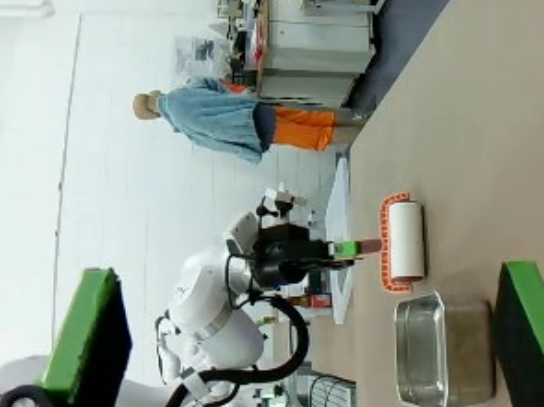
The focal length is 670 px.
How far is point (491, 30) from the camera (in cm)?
67.5
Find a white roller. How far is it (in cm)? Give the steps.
Location: (404, 214)
Endpoints: (405, 201), (408, 280)
Span in the image = sqrt((408 - 405)^2 + (280 - 201)^2) = 79 px
Physical span: about 10.4 cm
Depth = focal length * physical span / span in the image = 670 * 10.4 / 79 = 88.2 cm
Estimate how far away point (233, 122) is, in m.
4.34
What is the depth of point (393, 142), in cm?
103.5
